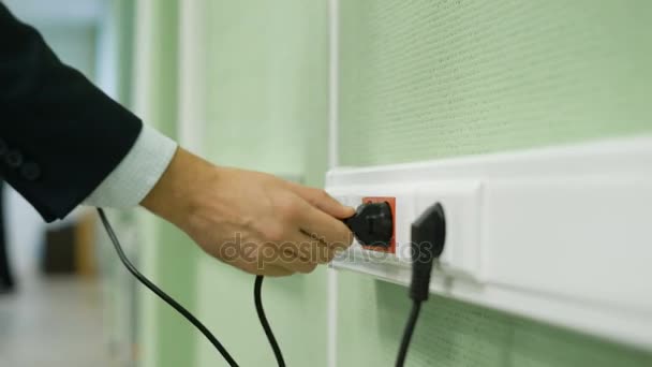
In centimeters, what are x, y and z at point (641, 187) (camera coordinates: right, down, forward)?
(15, 0, 26)

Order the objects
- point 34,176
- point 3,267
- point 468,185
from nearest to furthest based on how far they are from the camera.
point 468,185
point 34,176
point 3,267

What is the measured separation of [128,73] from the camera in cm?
275

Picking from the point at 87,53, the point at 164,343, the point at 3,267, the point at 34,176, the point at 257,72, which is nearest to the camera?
the point at 34,176

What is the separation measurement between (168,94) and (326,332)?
2.06ft

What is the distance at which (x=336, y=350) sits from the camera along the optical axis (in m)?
0.68

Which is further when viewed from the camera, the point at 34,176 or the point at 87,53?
the point at 87,53

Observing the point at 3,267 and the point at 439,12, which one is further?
the point at 3,267

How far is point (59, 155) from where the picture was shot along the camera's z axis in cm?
46

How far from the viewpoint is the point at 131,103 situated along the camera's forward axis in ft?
8.33

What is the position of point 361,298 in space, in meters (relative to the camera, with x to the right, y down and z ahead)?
(0.04, 0.13, 0.63)

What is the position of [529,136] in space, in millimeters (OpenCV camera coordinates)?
(143, -33, 399)

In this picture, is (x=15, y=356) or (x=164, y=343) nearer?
(x=164, y=343)

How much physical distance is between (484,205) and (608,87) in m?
0.10

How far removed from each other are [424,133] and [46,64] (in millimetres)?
322

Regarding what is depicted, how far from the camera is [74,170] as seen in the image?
18.1 inches

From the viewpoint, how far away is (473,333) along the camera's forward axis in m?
0.45

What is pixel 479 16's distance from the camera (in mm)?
447

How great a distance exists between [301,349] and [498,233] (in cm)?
47

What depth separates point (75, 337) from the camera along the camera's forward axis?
10.1 ft

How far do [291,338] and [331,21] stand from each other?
43 cm

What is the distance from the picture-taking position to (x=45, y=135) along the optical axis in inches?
17.8

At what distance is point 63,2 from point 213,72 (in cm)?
458
